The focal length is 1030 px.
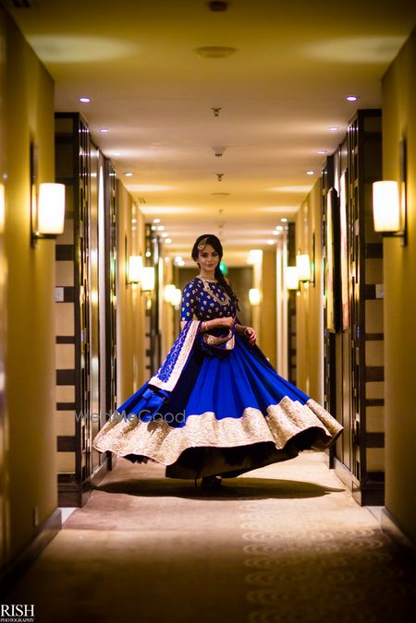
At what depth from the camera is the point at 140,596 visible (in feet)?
14.5

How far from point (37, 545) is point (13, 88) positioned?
2.29 meters

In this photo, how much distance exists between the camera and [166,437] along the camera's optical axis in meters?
7.03

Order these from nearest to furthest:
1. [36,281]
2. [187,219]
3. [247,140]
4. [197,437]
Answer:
[36,281] < [197,437] < [247,140] < [187,219]

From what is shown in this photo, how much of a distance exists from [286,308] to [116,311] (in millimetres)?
6275

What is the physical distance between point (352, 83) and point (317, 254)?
401cm

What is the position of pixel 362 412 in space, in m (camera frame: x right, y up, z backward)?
(1.06, -0.69, -7.02)

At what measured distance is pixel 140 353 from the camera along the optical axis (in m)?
12.7

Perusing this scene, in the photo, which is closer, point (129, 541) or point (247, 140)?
point (129, 541)

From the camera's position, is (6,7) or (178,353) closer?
(6,7)

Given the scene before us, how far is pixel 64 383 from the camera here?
710 centimetres

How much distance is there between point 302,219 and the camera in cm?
1202

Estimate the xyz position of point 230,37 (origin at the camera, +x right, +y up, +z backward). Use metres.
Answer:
(0.12, 1.43, -5.34)

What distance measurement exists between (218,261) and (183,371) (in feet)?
3.02

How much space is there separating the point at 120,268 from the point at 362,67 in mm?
4524

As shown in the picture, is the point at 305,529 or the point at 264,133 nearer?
the point at 305,529

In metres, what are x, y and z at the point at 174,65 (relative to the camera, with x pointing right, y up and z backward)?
(-0.19, 1.42, -5.92)

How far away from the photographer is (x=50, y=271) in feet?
19.6

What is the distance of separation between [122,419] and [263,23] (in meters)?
3.24

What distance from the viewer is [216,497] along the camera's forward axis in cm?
709

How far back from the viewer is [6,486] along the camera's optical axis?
458 cm

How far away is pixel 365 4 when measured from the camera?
482 centimetres

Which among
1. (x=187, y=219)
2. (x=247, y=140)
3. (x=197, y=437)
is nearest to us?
(x=197, y=437)
